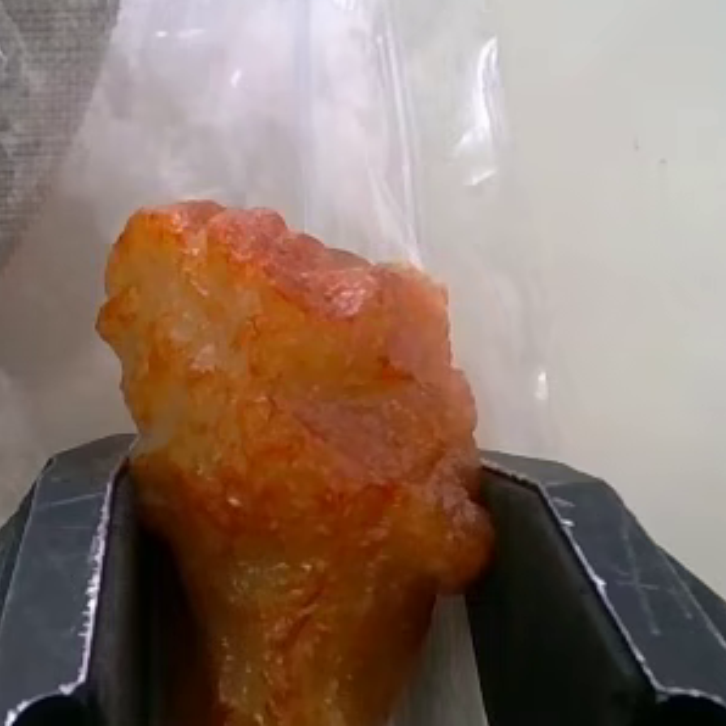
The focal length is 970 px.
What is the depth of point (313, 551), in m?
0.078
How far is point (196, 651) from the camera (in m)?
0.083
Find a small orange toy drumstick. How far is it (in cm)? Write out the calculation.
Position in the image: (283, 388)
Edge pixels: (158, 531), (473, 446)
Span in the image = √((473 - 158)² + (531 - 446)²) = 326 px
Actual span ≈ 2.9 cm
Distance from the camera = focal length · actual span / span in the image = 970 · 2.9 / 326 = 8.6 cm
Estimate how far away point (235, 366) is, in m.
0.083
